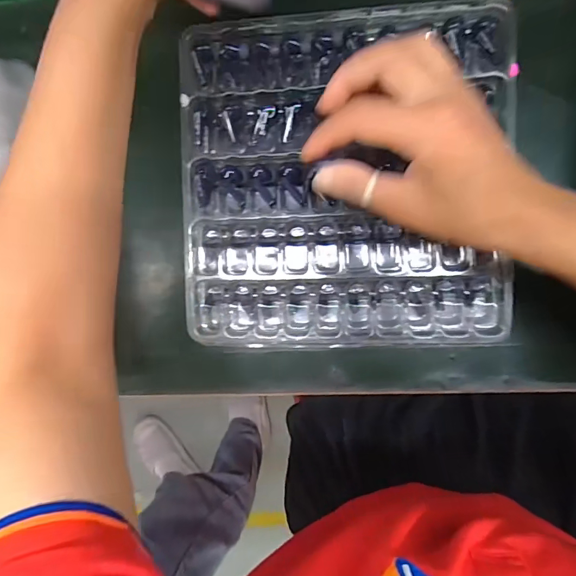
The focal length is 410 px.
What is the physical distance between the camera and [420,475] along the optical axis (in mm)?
400

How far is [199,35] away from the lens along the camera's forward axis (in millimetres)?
310

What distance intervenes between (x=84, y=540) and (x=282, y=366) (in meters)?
0.233

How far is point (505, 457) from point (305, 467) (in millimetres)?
207

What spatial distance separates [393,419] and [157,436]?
0.943m

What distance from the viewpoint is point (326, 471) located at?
43.8cm

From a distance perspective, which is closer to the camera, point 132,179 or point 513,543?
point 513,543

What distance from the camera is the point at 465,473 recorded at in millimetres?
402

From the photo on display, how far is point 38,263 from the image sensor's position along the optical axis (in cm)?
20.9

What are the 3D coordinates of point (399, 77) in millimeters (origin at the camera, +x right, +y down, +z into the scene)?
(61, -114, 218)

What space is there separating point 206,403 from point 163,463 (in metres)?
0.219

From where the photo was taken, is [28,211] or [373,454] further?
[373,454]

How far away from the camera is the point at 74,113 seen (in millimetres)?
211

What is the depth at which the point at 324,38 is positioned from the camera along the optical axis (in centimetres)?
30.3

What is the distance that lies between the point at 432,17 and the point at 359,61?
120mm

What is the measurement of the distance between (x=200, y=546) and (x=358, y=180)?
62.0cm

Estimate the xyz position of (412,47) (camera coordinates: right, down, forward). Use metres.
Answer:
(0.067, -0.129, 0.216)

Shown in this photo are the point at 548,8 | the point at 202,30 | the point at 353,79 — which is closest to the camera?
the point at 353,79

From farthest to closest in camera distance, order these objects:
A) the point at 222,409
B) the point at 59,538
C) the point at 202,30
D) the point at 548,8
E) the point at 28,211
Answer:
the point at 222,409, the point at 548,8, the point at 202,30, the point at 28,211, the point at 59,538

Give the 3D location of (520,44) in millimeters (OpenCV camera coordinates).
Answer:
(217, -227, 375)

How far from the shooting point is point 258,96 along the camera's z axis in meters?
0.318

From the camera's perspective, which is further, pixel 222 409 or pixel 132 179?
pixel 222 409

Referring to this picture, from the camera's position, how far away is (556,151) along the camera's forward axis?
1.152 feet
